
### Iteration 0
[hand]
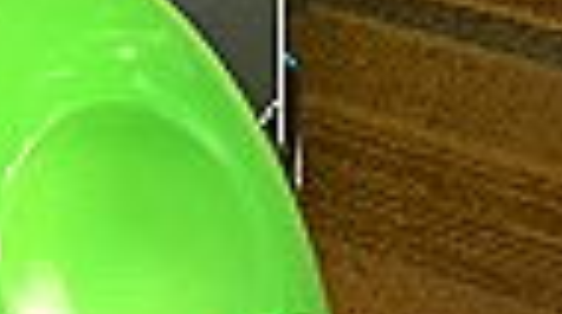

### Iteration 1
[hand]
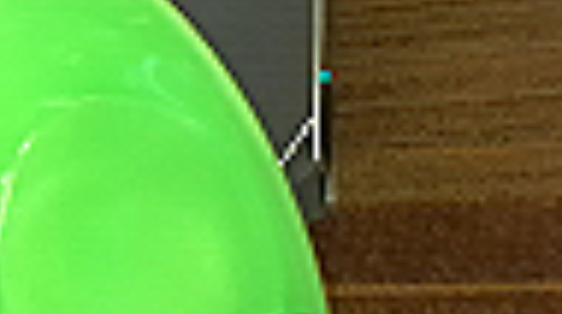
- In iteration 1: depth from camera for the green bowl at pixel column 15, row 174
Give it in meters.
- 0.177 meters
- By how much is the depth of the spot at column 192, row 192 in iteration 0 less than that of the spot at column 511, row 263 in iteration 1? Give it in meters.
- 0.560 meters
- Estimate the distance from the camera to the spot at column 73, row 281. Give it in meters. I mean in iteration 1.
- 0.175 meters
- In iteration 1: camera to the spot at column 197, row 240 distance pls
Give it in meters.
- 0.162 meters
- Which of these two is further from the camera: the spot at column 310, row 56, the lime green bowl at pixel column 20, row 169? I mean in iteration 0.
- The spot at column 310, row 56
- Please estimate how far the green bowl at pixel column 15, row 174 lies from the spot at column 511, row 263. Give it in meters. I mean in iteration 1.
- 0.660 meters
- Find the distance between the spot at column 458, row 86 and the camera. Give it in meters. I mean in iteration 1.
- 0.693 meters
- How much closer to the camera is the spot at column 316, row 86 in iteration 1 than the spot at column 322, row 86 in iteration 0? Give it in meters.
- 0.289 meters
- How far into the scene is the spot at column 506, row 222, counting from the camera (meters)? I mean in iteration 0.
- 0.696 meters
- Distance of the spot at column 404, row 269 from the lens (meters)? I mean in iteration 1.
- 0.718 meters
